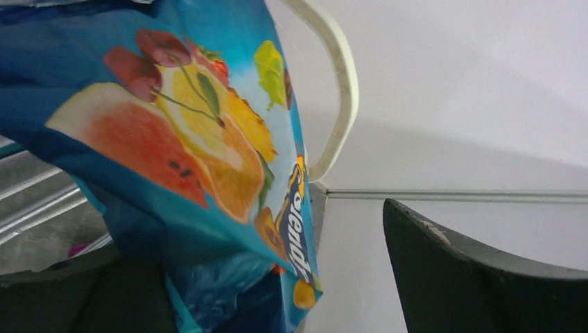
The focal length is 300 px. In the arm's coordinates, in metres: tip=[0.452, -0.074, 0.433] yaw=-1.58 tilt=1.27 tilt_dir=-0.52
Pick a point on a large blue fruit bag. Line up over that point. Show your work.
Large blue fruit bag: at (148, 96)
Spot straight below the gripper: (12, 202)
Error right in the image ≈ -0.083 m (measured in the arm's xy plane; from this camera angle, the point appears right of the landing spot)
Error up in the image ≈ 0.030 m
Image right, in the arm's axes = (cos(yaw), sin(yaw)) = (cos(-1.58), sin(-1.58)) = (-0.009, -1.000)
Image up, in the arm's axes = (-sin(yaw), cos(yaw)) = (1.000, -0.009)
Move = error right × image right + error up × image up = -0.083 × (-0.009, -1.000) + 0.030 × (1.000, -0.009) = (0.031, 0.083) m
Goal = tip + move = (0.452, -0.074) + (0.031, 0.083) = (0.483, 0.009) m
Length of the move = √(0.031² + 0.083²) = 0.089 m
Lined up to begin with (within 0.02 m)? 0.089 ≥ 0.02, so no
